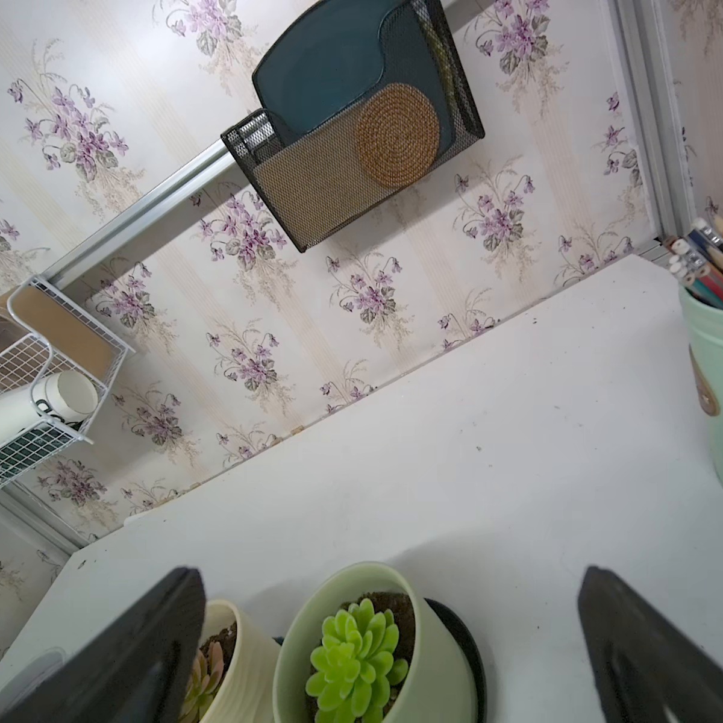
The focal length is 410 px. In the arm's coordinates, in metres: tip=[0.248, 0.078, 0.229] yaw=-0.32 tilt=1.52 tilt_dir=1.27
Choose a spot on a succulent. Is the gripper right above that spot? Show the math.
Succulent: pixel (356, 666)
Spot straight below the gripper: below the image
Gap right in the image ≈ -0.089 m
Gap up in the image ≈ 0.061 m
Image right, in the arm's axes = (cos(yaw), sin(yaw)) = (cos(-0.32), sin(-0.32)) = (0.949, -0.315)
Image up, in the arm's axes = (-sin(yaw), cos(yaw)) = (0.315, 0.949)
Move = gap right * image right + gap up * image up = -0.089 * (0.949, -0.315) + 0.061 * (0.315, 0.949) = (-0.065, 0.086) m
Goal = tip + move = (0.248, 0.078) + (-0.065, 0.086) = (0.183, 0.164) m
Distance to move = sqrt((-0.065)^2 + 0.086^2) = 0.108 m
Lined up (within 0.02 m)? 0.108 >= 0.02, so no
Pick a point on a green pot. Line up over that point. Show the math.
Green pot: pixel (437, 696)
Spot straight below the gripper: below the image
Gap right in the image ≈ -0.052 m
Gap up in the image ≈ 0.050 m
Image right, in the arm's axes = (cos(yaw), sin(yaw)) = (cos(-0.32), sin(-0.32)) = (0.949, -0.315)
Image up, in the arm's axes = (-sin(yaw), cos(yaw)) = (0.315, 0.949)
Move = gap right * image right + gap up * image up = -0.052 * (0.949, -0.315) + 0.050 * (0.315, 0.949) = (-0.034, 0.064) m
Goal = tip + move = (0.248, 0.078) + (-0.034, 0.064) = (0.214, 0.142) m
Distance to move = sqrt((-0.034)^2 + 0.064^2) = 0.072 m
Lined up to begin with (within 0.02 m)? 0.072 >= 0.02, so no
